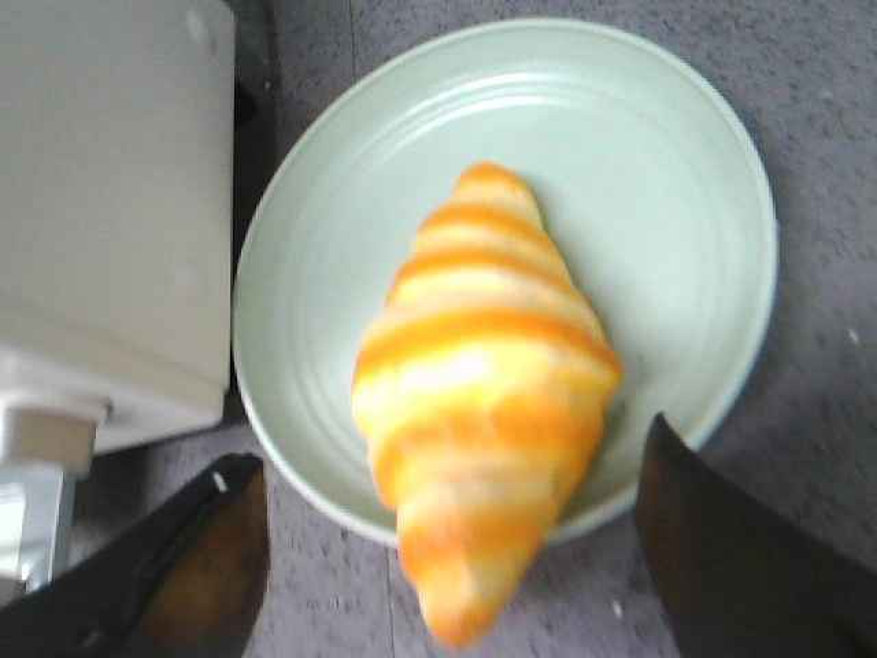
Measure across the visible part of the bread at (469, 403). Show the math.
Physical size ~ 7.6 cm
Edges: (360, 347), (588, 465)
Apparent size = sqrt((588 - 360)**2 + (465 - 347)**2) = 257 px
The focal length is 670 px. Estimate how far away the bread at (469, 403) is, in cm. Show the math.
Depth = focal length * physical size / apparent size = 670 * 7.6 / 257 = 19.8 cm
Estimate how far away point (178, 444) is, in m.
0.293
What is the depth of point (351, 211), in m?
0.289
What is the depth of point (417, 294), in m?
0.206
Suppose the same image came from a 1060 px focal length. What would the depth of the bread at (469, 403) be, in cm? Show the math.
Depth = focal length * physical size / apparent size = 1060 * 7.6 / 257 = 31.3 cm
